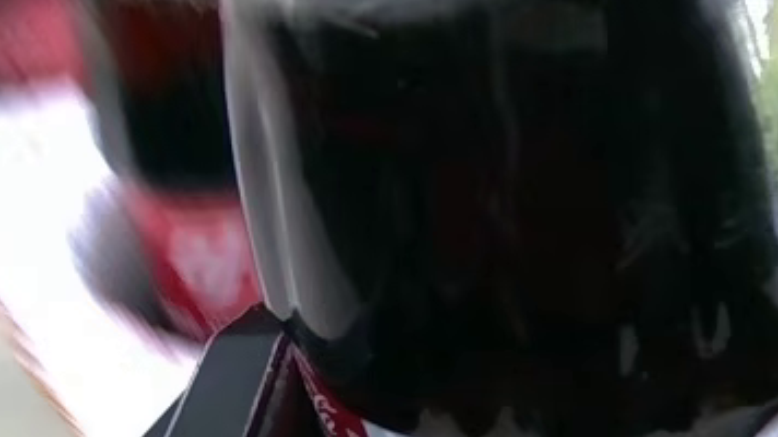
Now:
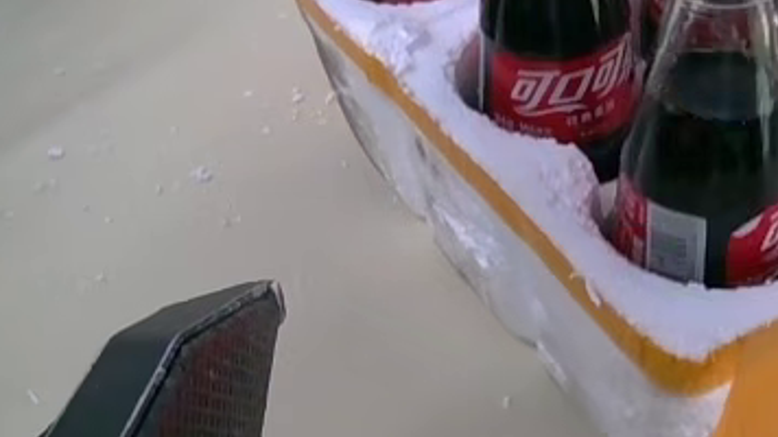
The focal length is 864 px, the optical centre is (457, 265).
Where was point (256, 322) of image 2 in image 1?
on the gripper
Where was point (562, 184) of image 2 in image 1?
hidden
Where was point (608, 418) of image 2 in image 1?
out of view
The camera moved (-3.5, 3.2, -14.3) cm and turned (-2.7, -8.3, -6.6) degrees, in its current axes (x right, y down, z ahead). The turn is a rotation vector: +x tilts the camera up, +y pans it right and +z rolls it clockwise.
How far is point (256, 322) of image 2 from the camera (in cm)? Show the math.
In image 1: it moves with the camera, so can't triangulate
Estimated depth ≈ 9.1 cm
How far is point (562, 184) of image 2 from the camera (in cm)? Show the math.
In image 1: hidden, so can't triangulate
Estimated depth ≈ 25.4 cm
